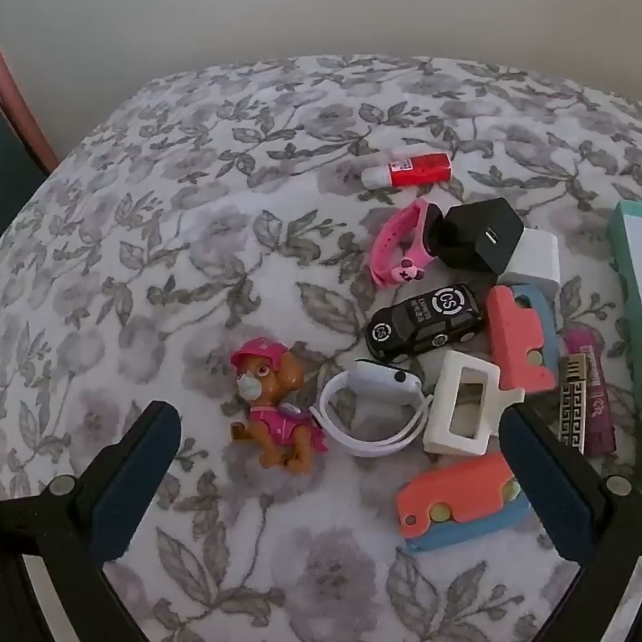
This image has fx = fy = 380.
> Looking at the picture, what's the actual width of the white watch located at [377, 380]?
About 50 millimetres
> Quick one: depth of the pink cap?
About 209 millimetres
